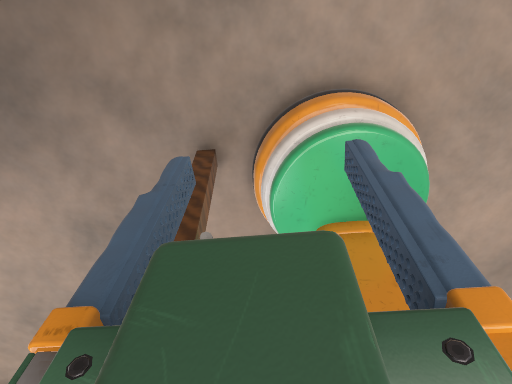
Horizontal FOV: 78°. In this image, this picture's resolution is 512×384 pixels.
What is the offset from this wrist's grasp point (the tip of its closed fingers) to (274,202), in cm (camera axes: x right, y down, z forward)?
(3.4, 3.9, 51.9)

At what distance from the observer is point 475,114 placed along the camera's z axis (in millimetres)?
804

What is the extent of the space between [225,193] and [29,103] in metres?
0.529

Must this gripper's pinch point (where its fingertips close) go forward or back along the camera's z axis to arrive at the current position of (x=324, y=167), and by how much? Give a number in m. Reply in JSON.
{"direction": "forward", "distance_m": 0.478}

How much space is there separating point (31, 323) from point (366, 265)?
1.228m

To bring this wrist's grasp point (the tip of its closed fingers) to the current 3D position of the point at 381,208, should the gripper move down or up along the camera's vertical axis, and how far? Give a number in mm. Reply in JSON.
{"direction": "down", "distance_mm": 21}

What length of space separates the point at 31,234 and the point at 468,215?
1334 mm

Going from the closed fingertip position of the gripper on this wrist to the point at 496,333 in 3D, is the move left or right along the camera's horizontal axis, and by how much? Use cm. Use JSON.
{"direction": "right", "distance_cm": 4.4}

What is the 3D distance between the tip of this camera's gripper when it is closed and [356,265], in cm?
50.0

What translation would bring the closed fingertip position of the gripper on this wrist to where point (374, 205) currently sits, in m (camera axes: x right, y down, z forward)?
(0.038, 0.021, -0.050)

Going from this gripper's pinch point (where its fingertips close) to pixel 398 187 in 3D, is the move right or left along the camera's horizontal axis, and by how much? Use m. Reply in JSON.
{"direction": "right", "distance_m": 0.047}

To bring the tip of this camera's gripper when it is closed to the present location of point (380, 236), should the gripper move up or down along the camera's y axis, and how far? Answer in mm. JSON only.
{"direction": "down", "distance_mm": 31}

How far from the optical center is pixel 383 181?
12.0 cm

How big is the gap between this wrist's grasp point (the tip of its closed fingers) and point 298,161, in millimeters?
479

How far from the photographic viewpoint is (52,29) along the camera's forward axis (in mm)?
684

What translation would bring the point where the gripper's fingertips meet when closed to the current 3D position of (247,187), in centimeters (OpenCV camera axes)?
(-3.0, 0.3, 72.6)

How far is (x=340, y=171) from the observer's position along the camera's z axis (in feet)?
2.137

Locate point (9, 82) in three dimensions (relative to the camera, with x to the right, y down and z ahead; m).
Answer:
(-0.577, -0.256, 0.736)

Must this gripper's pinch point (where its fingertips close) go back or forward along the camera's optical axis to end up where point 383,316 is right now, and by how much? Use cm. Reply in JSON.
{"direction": "back", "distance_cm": 10.8}

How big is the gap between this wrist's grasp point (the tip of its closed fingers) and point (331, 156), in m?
0.492
